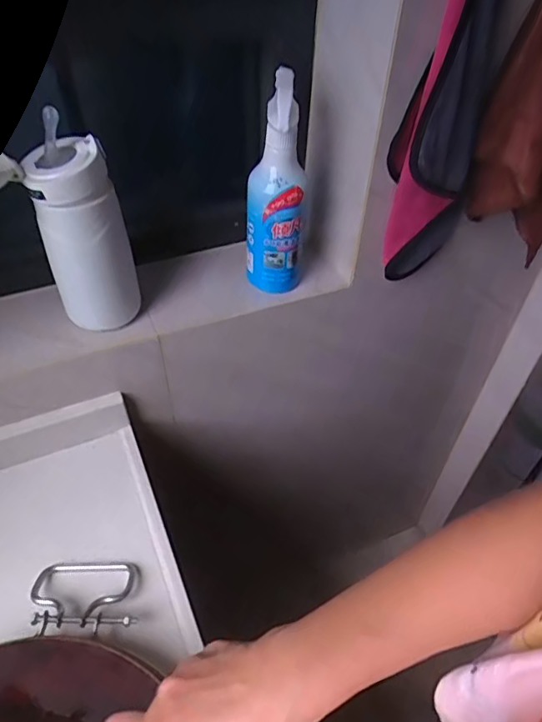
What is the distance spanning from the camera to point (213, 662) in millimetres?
316

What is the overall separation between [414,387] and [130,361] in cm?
52.3

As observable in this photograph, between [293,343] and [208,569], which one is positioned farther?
[208,569]

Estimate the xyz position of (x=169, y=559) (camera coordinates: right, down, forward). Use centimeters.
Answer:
(-10.0, 19.6, 50.0)

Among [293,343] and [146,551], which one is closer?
[146,551]

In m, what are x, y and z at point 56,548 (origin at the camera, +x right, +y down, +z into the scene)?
(-0.221, 0.192, 0.523)

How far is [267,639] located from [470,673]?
0.394ft

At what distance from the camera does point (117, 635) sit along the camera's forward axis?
0.45 m

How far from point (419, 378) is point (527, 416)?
0.48 meters

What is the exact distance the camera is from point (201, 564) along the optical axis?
76.9 cm

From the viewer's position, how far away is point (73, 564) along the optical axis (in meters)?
0.51

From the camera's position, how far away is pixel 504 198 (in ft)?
1.74

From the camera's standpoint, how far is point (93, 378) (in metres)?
0.58

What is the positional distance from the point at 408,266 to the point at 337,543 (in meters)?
0.72

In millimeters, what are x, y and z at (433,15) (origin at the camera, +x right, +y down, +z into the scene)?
(144, -307, 451)

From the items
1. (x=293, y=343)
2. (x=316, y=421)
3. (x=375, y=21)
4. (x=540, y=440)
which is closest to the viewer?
(x=375, y=21)

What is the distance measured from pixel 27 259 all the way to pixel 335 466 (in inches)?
25.89

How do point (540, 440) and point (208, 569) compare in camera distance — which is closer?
point (208, 569)

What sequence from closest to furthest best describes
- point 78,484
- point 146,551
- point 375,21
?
1. point 375,21
2. point 146,551
3. point 78,484

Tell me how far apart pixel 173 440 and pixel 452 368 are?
49.9 cm

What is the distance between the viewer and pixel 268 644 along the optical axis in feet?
1.01

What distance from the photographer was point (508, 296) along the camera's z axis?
0.79 m

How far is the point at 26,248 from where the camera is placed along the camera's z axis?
560mm
